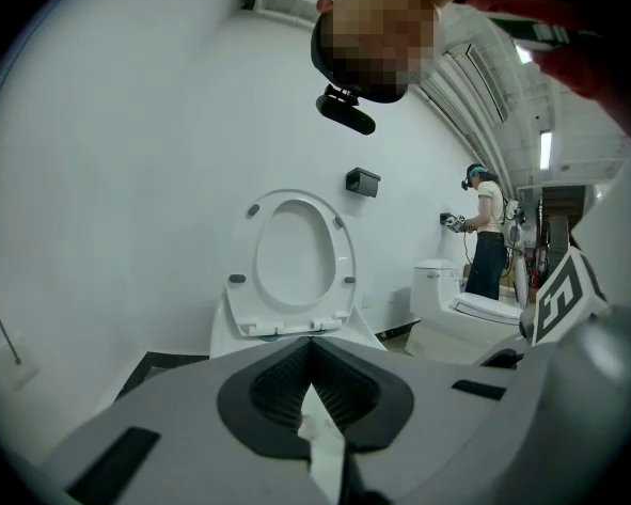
**Question:** Camera distance of the point at (x=372, y=220)?
**Answer:** Depth: 37.1 inches.

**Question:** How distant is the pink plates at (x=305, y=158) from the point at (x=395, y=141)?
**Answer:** The camera can't see the pink plates from here.

